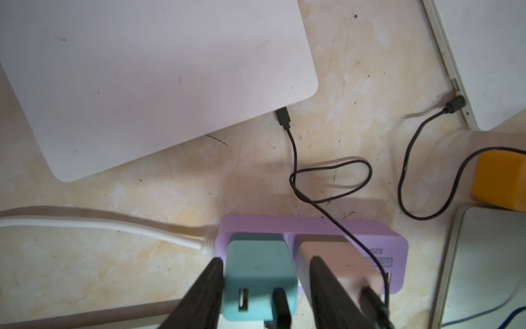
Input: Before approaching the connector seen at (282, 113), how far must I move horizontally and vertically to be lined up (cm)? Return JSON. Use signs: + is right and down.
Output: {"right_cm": 1.5, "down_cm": -5.4}
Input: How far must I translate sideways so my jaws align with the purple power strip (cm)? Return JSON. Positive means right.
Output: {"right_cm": 9.9}
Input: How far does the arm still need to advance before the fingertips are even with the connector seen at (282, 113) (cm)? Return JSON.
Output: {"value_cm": 9.0}
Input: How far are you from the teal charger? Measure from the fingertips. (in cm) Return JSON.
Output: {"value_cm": 0.3}
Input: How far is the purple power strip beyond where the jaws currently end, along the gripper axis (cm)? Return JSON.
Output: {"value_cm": 4.2}
